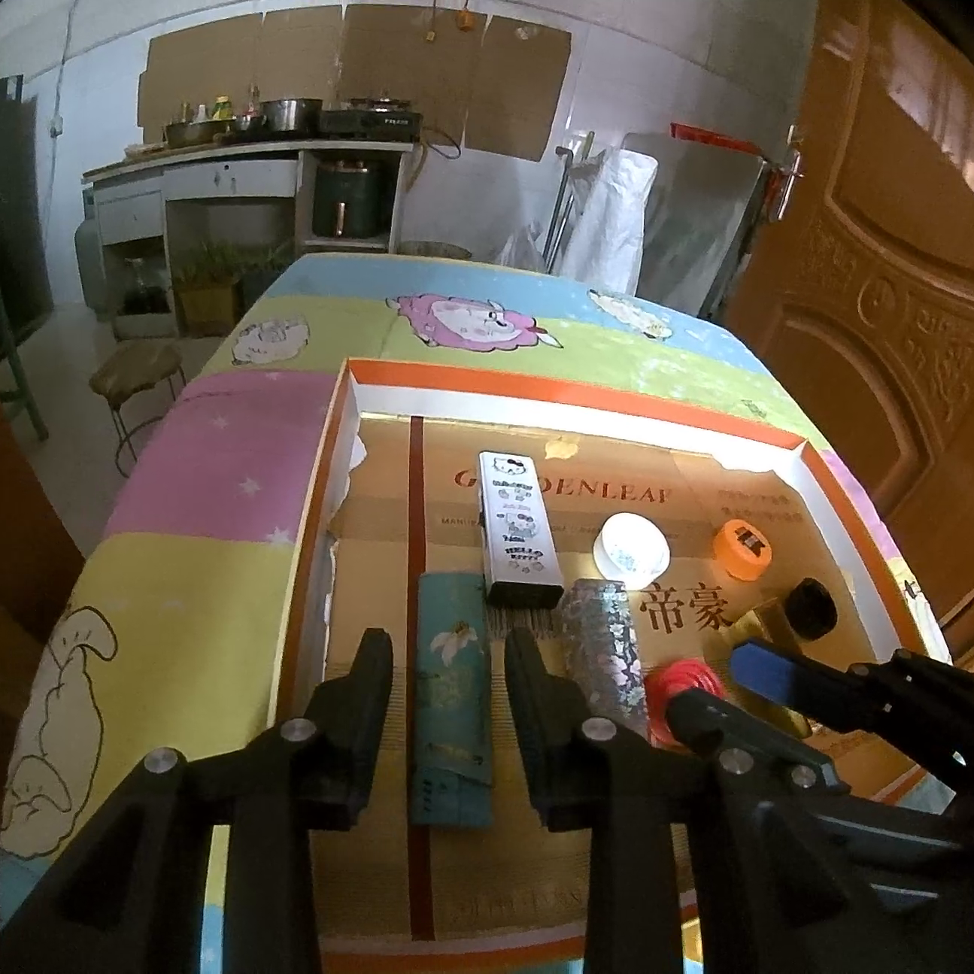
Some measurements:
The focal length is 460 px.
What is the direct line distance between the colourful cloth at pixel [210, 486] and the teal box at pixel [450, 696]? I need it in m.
0.135 m
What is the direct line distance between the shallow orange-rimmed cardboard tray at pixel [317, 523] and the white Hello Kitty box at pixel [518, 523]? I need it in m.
0.072 m
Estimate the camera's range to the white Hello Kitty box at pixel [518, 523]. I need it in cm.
16.9 cm
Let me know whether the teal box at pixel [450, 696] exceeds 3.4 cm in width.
No
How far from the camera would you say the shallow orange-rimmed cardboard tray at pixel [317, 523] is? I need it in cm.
15.3 cm
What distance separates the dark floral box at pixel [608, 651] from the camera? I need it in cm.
13.3 cm
